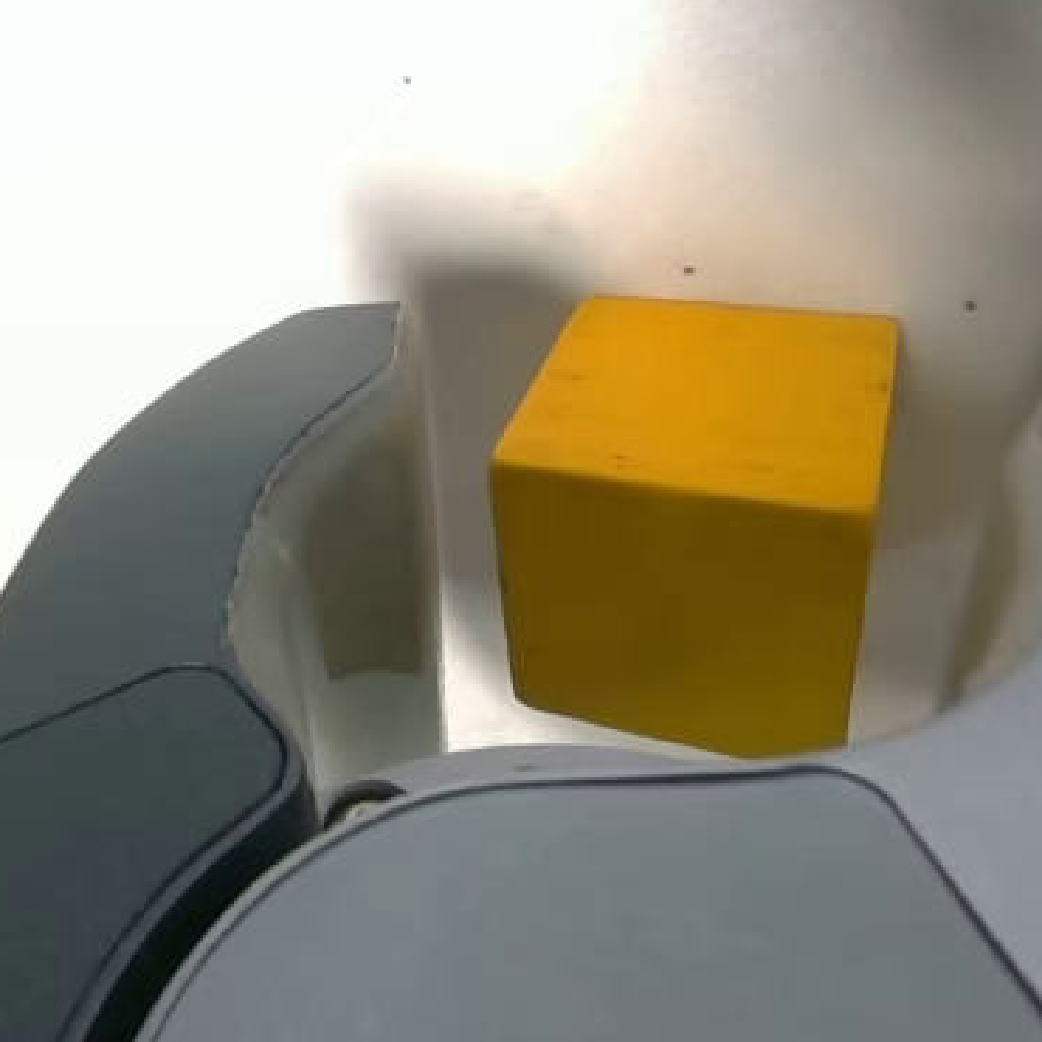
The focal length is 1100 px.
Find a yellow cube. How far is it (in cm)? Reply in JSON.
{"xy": [685, 471], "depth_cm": 11.6}
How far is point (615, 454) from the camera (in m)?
0.120
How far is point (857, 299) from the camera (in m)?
0.137
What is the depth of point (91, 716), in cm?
7.3
